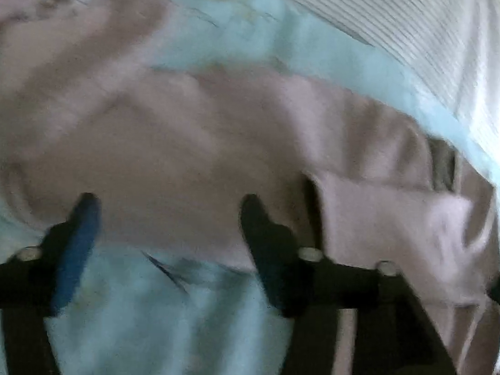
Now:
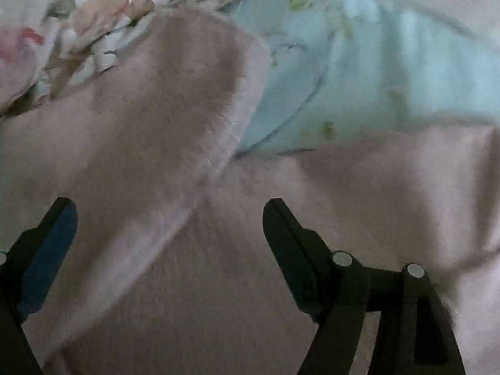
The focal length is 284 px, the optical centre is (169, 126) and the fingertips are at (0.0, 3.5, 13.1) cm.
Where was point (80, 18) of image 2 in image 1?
out of view
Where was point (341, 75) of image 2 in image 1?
[237, 42]
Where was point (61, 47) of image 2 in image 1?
out of view
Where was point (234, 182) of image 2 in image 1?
[149, 84]
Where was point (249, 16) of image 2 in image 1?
out of view
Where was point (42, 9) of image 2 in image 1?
out of view
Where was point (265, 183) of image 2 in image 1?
[170, 87]
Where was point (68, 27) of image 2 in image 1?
out of view
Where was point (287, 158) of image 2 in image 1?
[188, 76]
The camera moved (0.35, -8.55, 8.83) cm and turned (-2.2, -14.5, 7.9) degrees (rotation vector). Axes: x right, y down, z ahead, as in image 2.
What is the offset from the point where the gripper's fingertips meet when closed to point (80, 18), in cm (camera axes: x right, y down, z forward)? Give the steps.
In image 1: out of view, so can't triangulate
Depth ≈ 21.1 cm
Right of the camera ≈ -7.3 cm
Down from the camera ≈ -8.8 cm
Offset = (right, down, depth) − fingertips = (-7.3, -8.8, 21.1) − (0.0, 3.5, 13.1) = (-7.3, -12.3, 8.0) cm
Between the fingers? no
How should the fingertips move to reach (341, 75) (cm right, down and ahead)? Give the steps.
In image 1: (237, 42)
Lens distortion: significant, but it mostly cancels in the depth
Without the rotation = (237, 42) rotated by (2.2, 14.5, -7.9) degrees = (306, 6)
Disparity in y = 6 − 75 = -69 px
Pixels from centre = 6 − 126 = -120 px
Depth = (focal length × move down − pixels from centre × move ahead) / disparity = (284 × (-8.55) − (-120) × 8.83) / (-69) = (-2428.2 − (-1059.6)) / (-69) = -1368.6 / (-69) = 19.8 cm
Right of the camera ≈ 13.9 cm
Down from the camera ≈ -4.1 cm
Offset = (right, down, depth) − fingertips = (13.9, -4.1, 19.8) − (0.0, 3.5, 13.1) = (13.9, -7.6, 6.7) cm
Between the fingers? no
